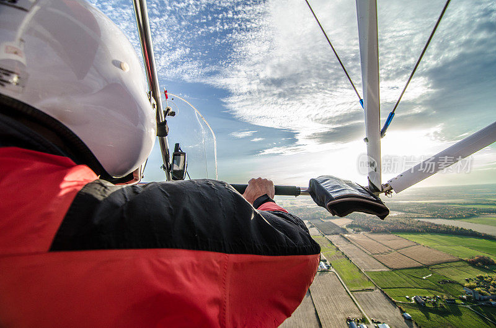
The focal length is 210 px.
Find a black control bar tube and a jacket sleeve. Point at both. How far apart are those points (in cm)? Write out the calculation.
Black control bar tube: at (278, 190), depth ≈ 70.8 cm
Jacket sleeve: at (199, 228), depth ≈ 30.0 cm
Difference in the image plane ≈ 17.0 cm
Depth difference = 70.8 - 30.0 = 40.8 cm
Straight-line distance = √(difference in the image plane² + depth difference²) = √(17.0² + 40.8²) = 44.2 cm
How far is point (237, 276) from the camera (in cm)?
31.1
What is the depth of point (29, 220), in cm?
24.7
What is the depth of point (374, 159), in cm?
88.2
